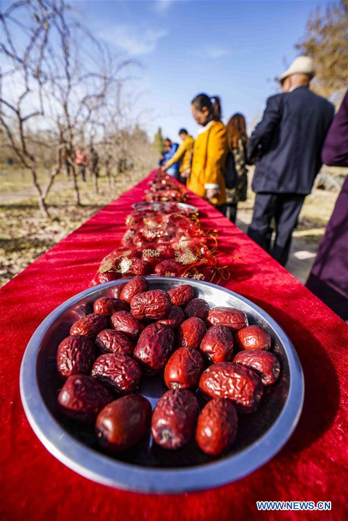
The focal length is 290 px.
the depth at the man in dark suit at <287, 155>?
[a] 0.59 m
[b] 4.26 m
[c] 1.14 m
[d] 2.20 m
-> d
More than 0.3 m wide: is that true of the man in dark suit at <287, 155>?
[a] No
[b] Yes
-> b
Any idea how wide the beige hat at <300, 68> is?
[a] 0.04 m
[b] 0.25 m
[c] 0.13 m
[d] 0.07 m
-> b
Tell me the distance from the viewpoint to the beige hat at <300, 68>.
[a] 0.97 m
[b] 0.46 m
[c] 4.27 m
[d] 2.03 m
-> d
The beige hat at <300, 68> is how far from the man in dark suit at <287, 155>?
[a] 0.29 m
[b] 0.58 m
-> b
